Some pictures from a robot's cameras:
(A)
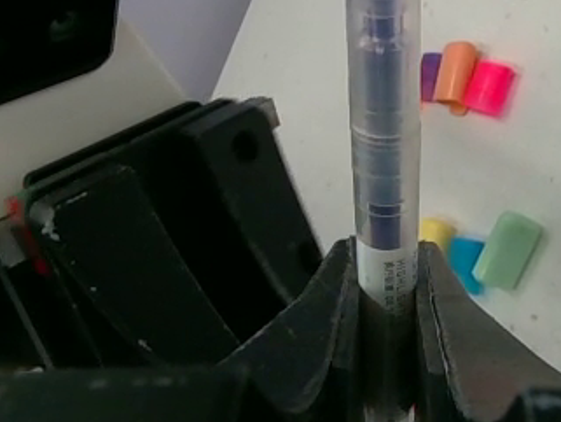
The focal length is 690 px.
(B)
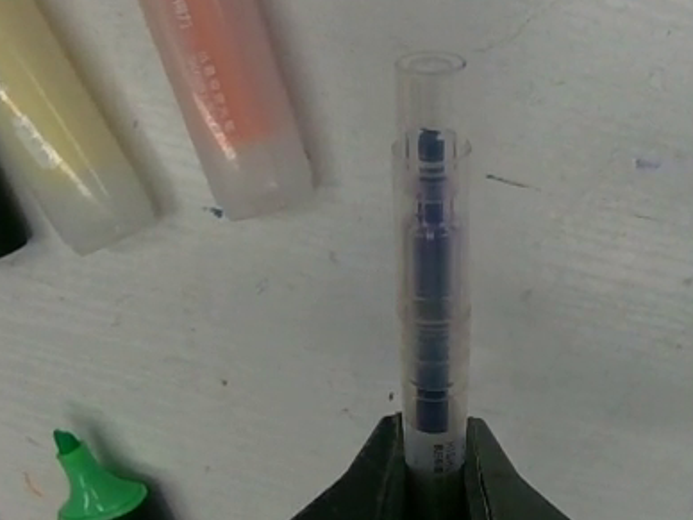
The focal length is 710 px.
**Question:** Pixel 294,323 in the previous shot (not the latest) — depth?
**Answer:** around 10.0 cm

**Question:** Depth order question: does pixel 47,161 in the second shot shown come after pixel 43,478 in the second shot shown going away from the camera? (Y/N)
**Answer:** N

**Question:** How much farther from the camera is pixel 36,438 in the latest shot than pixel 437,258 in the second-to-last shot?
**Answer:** 8.5 cm

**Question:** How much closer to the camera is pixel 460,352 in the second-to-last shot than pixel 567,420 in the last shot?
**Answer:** 9.7 cm

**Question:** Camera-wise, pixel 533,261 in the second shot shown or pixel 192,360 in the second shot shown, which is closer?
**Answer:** pixel 533,261 in the second shot shown

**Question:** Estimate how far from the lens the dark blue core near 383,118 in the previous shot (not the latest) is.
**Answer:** around 9.6 cm

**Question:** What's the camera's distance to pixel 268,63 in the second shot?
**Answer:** around 15.9 cm

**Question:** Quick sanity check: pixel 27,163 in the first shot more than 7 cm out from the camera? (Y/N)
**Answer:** Y

